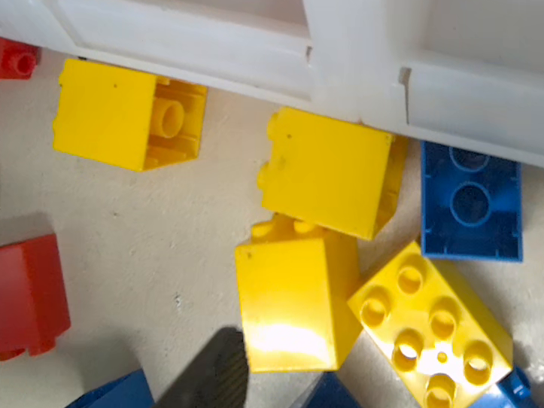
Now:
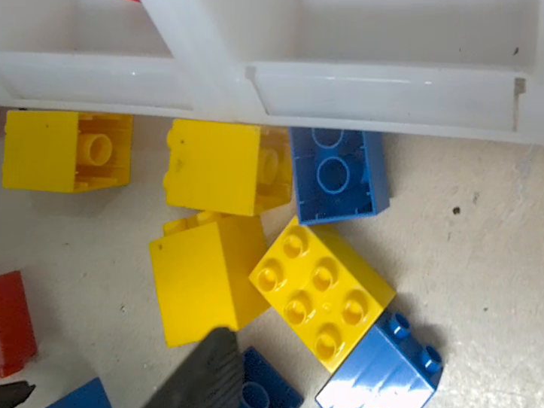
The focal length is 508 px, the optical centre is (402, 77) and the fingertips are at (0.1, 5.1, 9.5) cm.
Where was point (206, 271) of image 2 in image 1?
[303, 293]
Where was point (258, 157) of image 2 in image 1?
[385, 172]
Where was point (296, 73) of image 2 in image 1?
[465, 86]
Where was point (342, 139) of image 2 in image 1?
[488, 164]
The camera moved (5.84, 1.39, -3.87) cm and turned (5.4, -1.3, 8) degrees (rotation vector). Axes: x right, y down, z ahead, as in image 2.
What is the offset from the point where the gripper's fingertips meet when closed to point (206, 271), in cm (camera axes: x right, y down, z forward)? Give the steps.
Same point in image 1: (303, 293)
Lens distortion: small
With the camera's turn undone = (303, 293) rotated by (-5.4, 1.3, -8) degrees = (346, 363)
Shift in x = 346 − 206 = 140 px
Pixels from centre = 346 − 402 = -56 px
Depth = (focal length × move right − pixels from centre × move ahead) / shift = (508 × 5.84 − (-56) × (-3.87)) / 140 = (2966.72 − 216.72) / 140 = 2750 / 140 = 19.6 cm
Right of the camera ≈ -7.5 cm
Down from the camera ≈ 7.0 cm
Offset = (right, down, depth) − fingertips = (-7.5, 7.0, 19.6) − (0.1, 5.1, 9.5) = (-7.6, 1.9, 10.1) cm
Between the fingers? no
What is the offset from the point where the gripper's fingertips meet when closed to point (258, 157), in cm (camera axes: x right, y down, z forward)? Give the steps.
Same point in image 1: (385, 172)
Lens distortion: small
With the camera's turn undone = (385, 172) rotated by (-5.4, 1.3, -8) degrees = (413, 223)
Shift in x = 413 − 258 = 155 px
Pixels from centre = 413 − 402 = 11 px
Depth = (focal length × move right − pixels from centre × move ahead) / shift = (508 × 5.84 − 11 × (-3.87)) / 155 = (2966.72 − (-42.57)) / 155 = 3009.29 / 155 = 19.4 cm
Right of the camera ≈ -5.5 cm
Down from the camera ≈ 2.9 cm
Offset = (right, down, depth) − fingertips = (-5.5, 2.9, 19.4) − (0.1, 5.1, 9.5) = (-5.6, -2.2, 9.9) cm
Between the fingers? no
